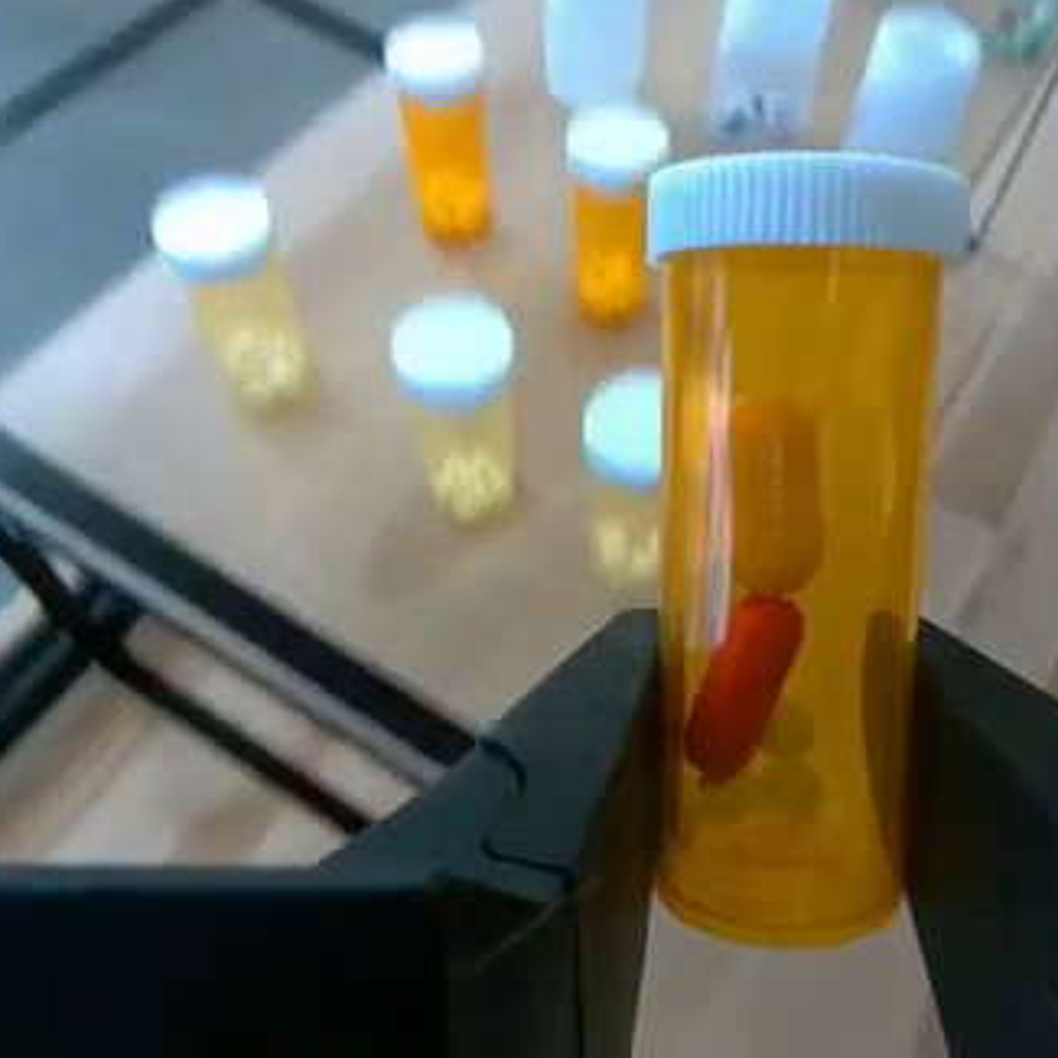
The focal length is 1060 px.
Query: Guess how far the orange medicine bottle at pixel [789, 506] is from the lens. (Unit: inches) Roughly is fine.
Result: 3
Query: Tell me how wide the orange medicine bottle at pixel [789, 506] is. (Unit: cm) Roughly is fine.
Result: 2
